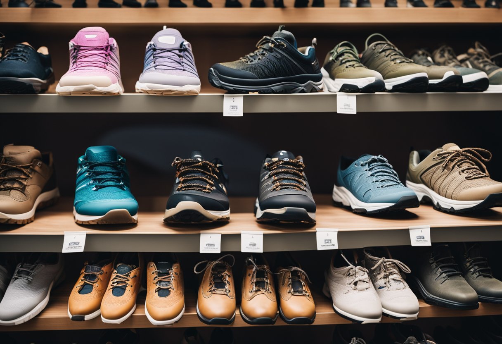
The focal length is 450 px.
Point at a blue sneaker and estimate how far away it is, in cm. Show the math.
Location: (371, 185)
Edge pixels: (337, 175), (418, 201)
Apparent span = √((418 - 337)² + (201 - 175)²) = 85 px
Physical span ≈ 18.2 cm
Depth = focal length × physical span / apparent span = 450 × 18.2 / 85 = 96.4 cm
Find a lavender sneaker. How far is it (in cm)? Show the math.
Location: (169, 66)
Edge pixels: (164, 26), (171, 94)
Apparent span = √((171 - 164)² + (94 - 26)²) = 68 px
Physical span ≈ 13.9 cm
Depth = focal length × physical span / apparent span = 450 × 13.9 / 68 = 92.0 cm
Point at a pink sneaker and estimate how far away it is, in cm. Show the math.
Location: (92, 65)
Edge pixels: (85, 94), (101, 27)
Apparent span = √((101 - 85)² + (94 - 27)²) = 69 px
Physical span ≈ 13.9 cm
Depth = focal length × physical span / apparent span = 450 × 13.9 / 69 = 90.7 cm
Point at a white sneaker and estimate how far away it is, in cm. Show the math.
Location: (391, 285)
Edge pixels: (371, 249), (409, 319)
Apparent span = √((409 - 371)² + (319 - 249)²) = 80 px
Physical span ≈ 16.2 cm
Depth = focal length × physical span / apparent span = 450 × 16.2 / 80 = 91.1 cm
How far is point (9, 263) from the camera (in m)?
0.969
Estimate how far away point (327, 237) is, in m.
0.882
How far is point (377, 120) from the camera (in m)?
1.229
